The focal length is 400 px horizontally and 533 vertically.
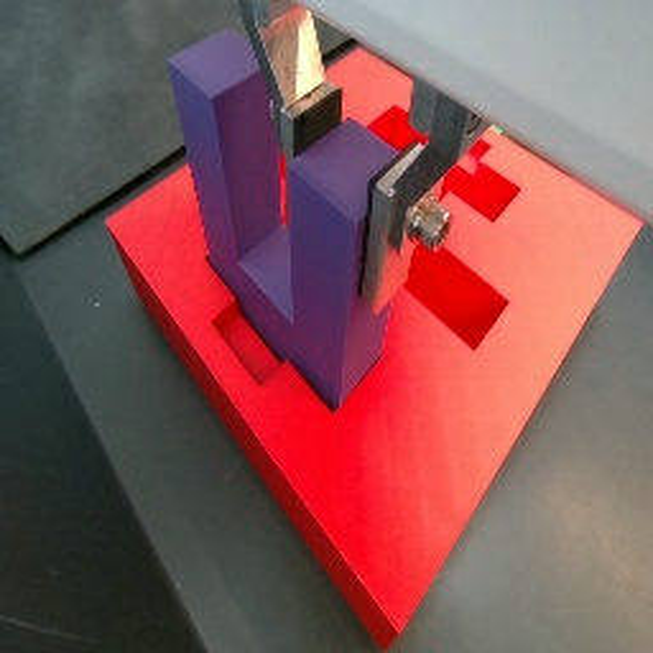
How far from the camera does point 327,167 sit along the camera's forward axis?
0.13m

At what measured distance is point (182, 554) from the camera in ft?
0.67

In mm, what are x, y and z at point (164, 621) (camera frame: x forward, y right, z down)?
(175, -68, 97)

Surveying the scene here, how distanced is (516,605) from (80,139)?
37.8cm

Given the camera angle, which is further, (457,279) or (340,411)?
(457,279)

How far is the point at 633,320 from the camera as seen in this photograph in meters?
0.27

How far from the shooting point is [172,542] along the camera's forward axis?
0.21 meters

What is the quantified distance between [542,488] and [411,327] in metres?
0.10

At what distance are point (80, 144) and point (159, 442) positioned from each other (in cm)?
20.6

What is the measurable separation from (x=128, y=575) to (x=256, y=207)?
13.9 cm

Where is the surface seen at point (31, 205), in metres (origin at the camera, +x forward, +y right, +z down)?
(0.302, -0.219, -0.071)

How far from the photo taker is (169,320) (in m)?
0.22

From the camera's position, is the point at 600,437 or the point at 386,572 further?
the point at 600,437

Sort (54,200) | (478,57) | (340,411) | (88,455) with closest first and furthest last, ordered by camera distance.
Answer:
(478,57) < (340,411) < (88,455) < (54,200)

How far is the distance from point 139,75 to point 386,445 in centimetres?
31.4

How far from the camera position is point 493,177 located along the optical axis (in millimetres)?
261

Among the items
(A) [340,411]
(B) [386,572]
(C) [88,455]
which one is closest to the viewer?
(B) [386,572]

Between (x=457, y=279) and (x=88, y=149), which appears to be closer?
(x=457, y=279)

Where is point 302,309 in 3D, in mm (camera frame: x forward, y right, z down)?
(170, -7, -6)

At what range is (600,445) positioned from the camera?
227mm

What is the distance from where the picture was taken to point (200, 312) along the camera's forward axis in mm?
208

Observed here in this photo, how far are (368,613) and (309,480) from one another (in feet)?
0.15

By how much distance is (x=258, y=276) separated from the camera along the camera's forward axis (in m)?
0.20
